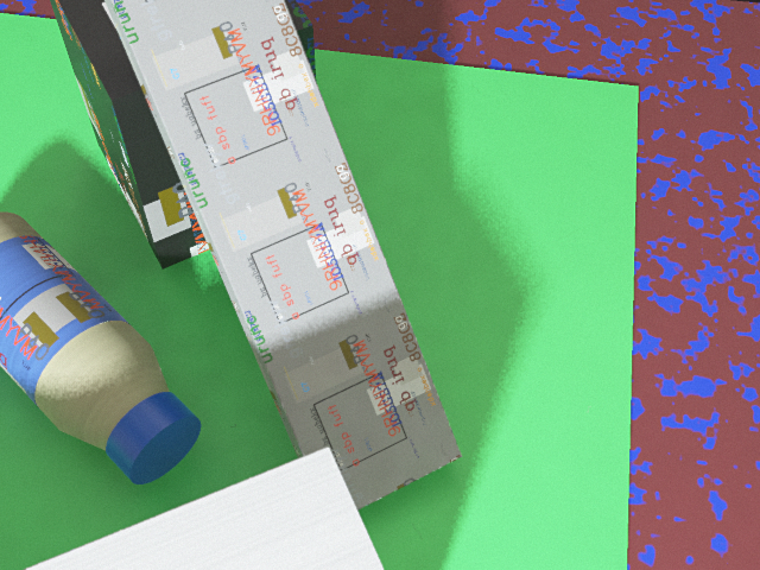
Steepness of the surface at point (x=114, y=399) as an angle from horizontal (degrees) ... 23 degrees
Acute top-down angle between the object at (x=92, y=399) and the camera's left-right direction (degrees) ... 45 degrees
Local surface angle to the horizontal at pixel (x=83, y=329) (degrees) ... 13 degrees
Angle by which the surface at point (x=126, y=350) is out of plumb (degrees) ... 52 degrees
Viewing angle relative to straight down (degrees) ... 32 degrees
